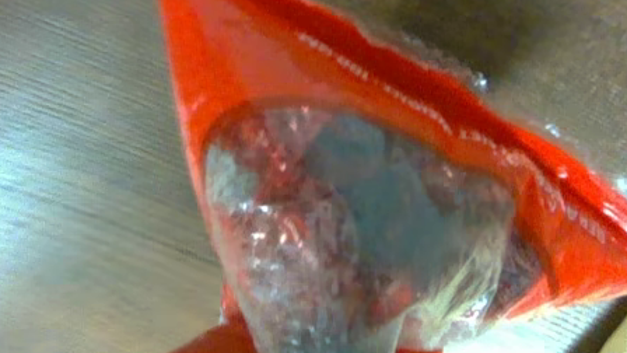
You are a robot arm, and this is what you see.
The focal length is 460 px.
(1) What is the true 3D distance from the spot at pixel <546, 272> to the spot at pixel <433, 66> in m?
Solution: Roughly 0.070 m.
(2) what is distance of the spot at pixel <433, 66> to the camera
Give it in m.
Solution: Somewhere near 0.122 m.
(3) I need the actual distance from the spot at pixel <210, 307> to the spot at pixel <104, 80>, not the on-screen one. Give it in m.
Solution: I'd say 0.080 m.
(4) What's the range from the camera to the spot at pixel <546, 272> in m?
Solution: 0.134 m.
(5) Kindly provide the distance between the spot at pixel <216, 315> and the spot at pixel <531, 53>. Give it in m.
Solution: Around 0.127 m.
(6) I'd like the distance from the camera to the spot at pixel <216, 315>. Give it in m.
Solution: About 0.156 m from the camera.
